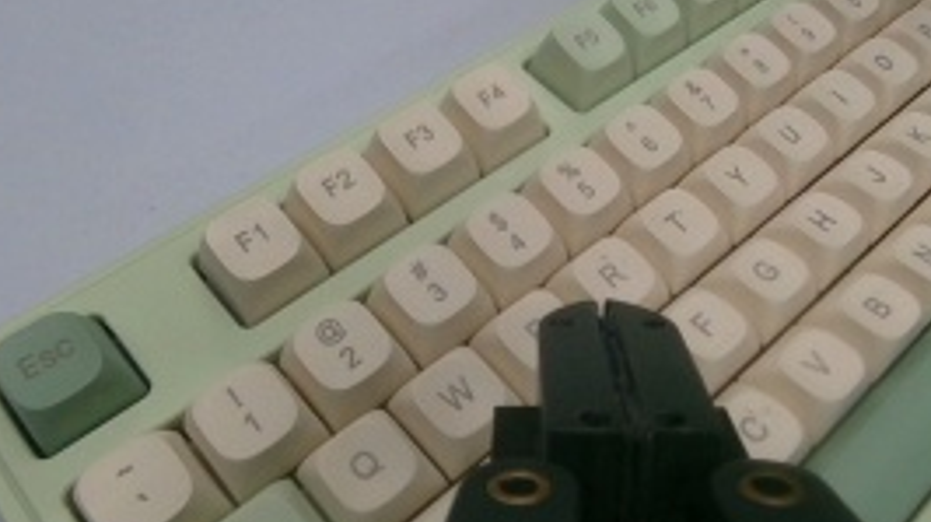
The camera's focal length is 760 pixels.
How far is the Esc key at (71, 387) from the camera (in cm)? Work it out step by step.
Physical span: about 1.9 cm
Edge pixels: (31, 326), (97, 425)
Span in the image = sqrt((97 - 31)^2 + (425 - 326)^2) = 119 px
Depth = focal length * physical span / span in the image = 760 * 1.9 / 119 = 12.1 cm
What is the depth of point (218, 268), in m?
0.14
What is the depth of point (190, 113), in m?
0.21
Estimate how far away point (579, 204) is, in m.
0.15
